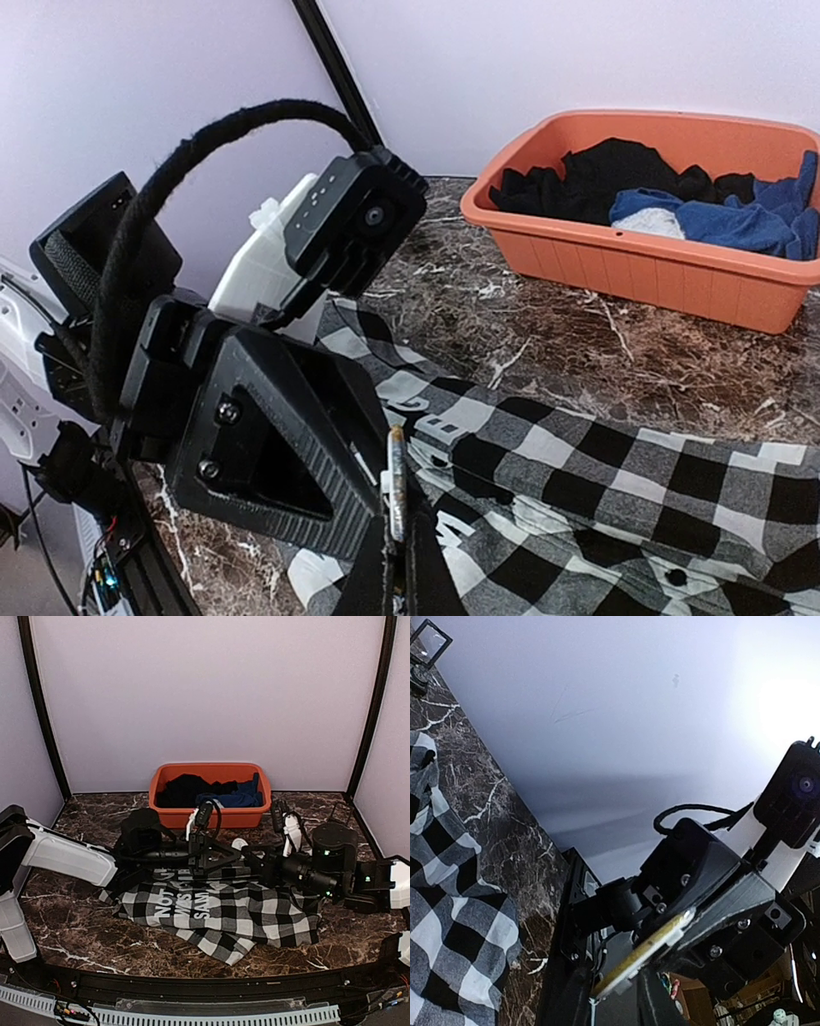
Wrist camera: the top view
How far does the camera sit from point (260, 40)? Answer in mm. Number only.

659

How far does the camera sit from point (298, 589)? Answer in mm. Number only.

254

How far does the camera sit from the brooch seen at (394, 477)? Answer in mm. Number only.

90

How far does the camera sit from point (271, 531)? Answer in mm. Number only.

119

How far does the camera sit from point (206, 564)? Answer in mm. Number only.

357

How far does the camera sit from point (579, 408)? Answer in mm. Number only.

343

